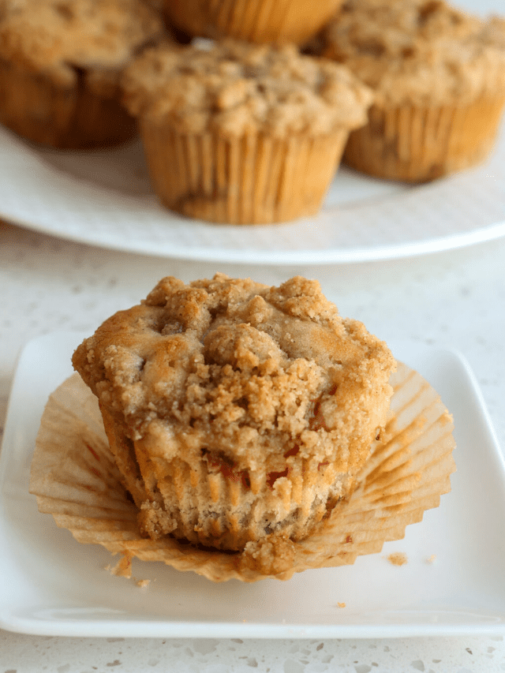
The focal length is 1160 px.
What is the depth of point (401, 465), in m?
0.303
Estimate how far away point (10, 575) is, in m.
0.266
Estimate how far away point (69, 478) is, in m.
0.294
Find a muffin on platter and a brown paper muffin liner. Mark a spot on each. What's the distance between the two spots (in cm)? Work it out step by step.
Muffin on platter: pixel (236, 409), depth ≈ 26.7 cm
Brown paper muffin liner: pixel (333, 540), depth ≈ 28.6 cm
Offset across the image ≈ 4.1 cm
Depth offset = 28.6 - 26.7 = 1.9 cm
Distance = √(offset across the image² + depth offset²) = √(4.1² + 1.9²) = 4.5 cm
